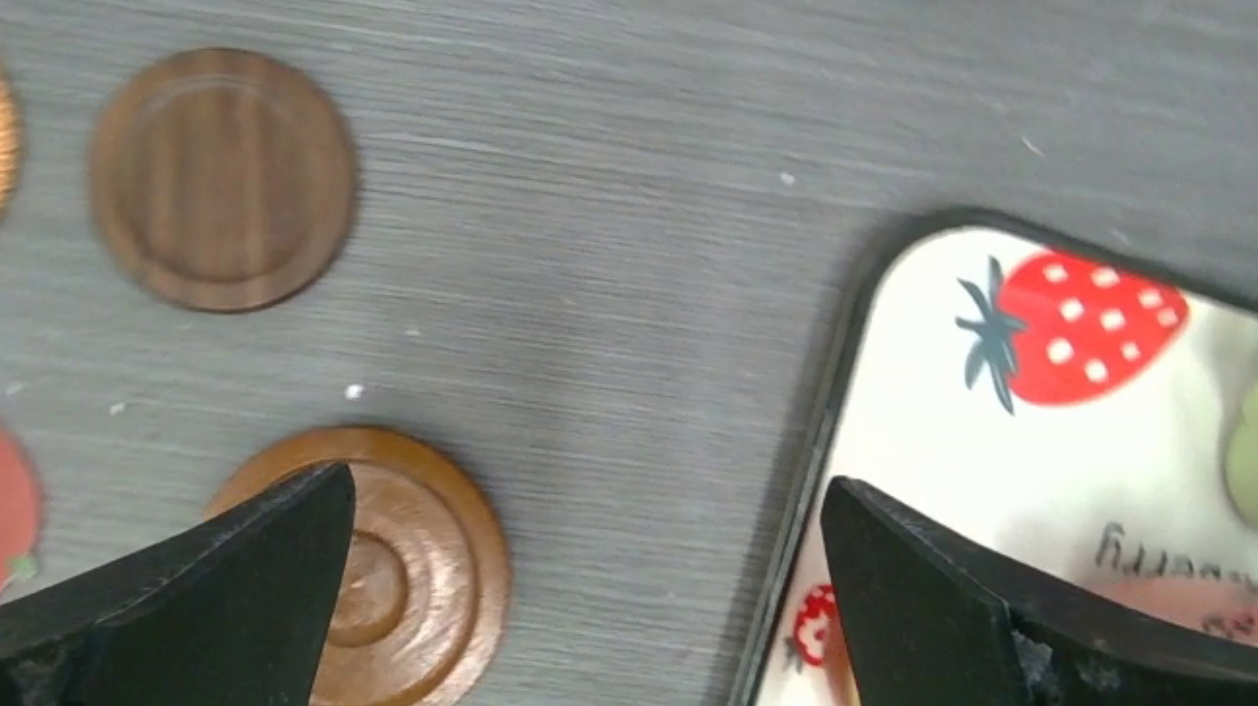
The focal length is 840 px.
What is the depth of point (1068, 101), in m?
0.316
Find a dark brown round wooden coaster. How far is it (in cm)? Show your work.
Position in the image: (224, 163)
Edges: (90, 180), (356, 180)
Span in pixels = 356 - 90 = 266 px
Actual span ~ 8.8 cm
Distance = focal length * actual span / span in pixels = 840 * 8.8 / 266 = 27.8 cm
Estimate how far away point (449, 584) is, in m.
0.289
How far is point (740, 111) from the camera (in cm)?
30.5
